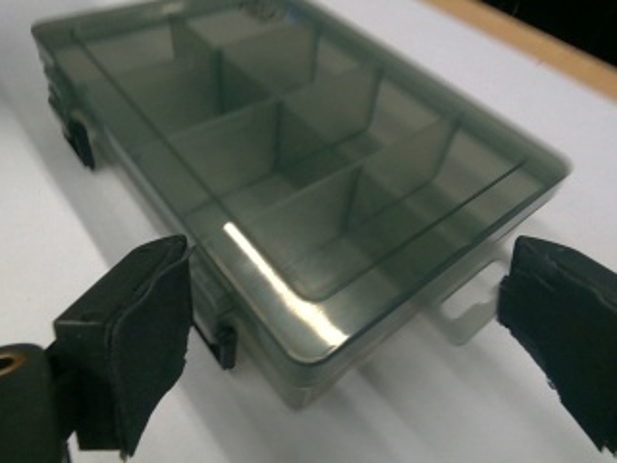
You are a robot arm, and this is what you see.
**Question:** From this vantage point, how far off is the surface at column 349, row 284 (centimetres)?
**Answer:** Looks like 11.4 cm.

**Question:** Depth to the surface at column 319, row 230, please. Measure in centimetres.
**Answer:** Roughly 13.6 cm.

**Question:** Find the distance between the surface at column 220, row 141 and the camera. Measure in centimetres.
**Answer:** That's 16.9 cm.

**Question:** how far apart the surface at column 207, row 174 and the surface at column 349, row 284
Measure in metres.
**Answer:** I get 0.091 m.

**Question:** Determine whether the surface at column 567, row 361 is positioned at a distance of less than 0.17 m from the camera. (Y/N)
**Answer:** Y

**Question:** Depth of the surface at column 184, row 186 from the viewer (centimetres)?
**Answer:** Around 13.4 cm.

